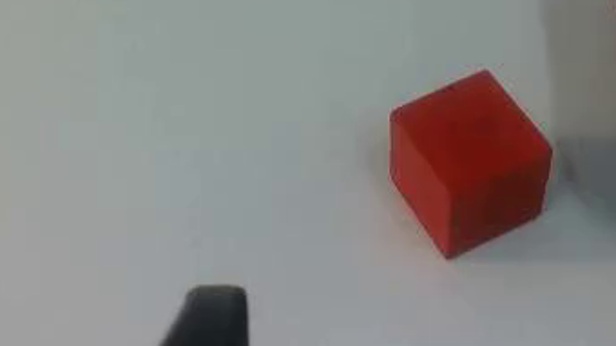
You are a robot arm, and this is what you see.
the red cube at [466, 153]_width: 66 mm
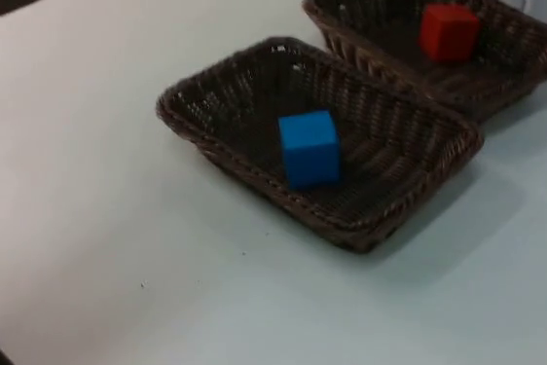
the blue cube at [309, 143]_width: 53 mm
